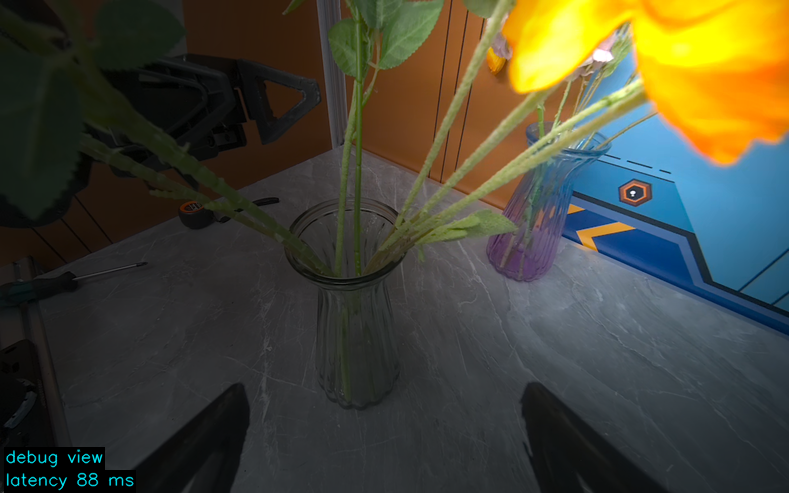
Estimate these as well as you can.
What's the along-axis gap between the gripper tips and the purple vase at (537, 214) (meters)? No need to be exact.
Moving straight along its axis, the tool tip reaches the level of the purple vase at (537, 214) after 0.32 metres.
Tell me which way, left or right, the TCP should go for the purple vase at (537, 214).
Compared with the jaws, the purple vase at (537, 214) is off to the right.
